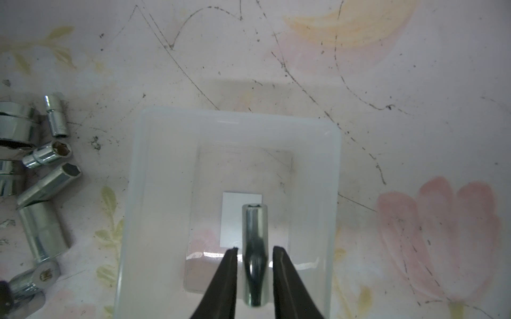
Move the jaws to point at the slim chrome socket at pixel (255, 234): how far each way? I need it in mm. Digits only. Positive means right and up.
[+0, +18]
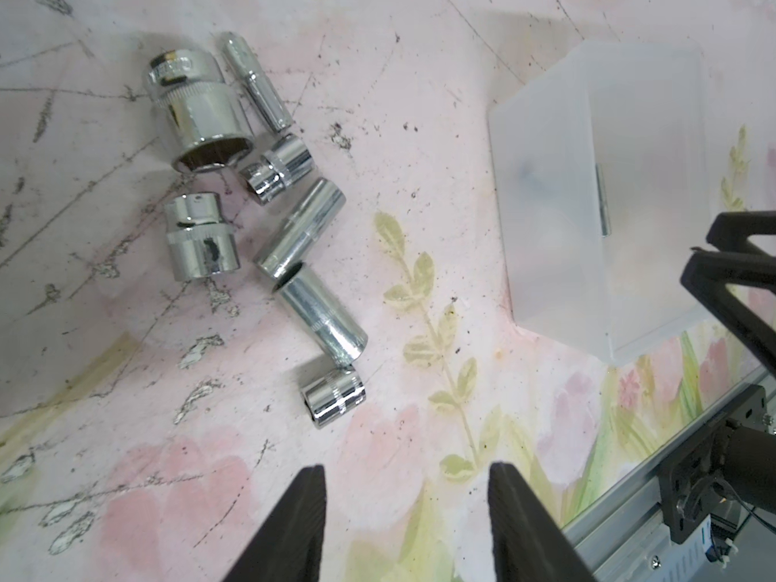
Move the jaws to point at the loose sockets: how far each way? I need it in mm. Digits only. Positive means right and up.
[-46, +27]
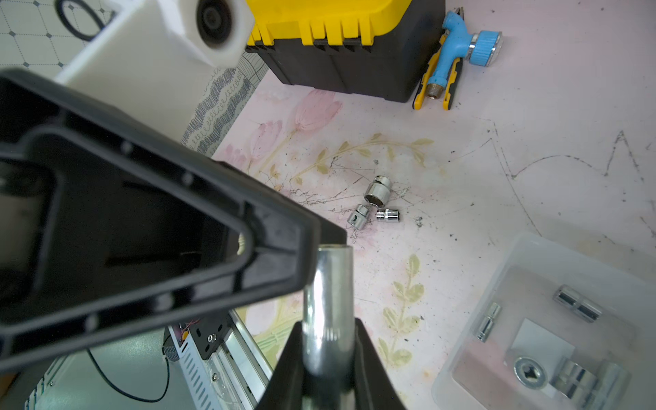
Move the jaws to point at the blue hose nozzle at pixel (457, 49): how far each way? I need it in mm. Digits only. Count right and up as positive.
[+182, +121]
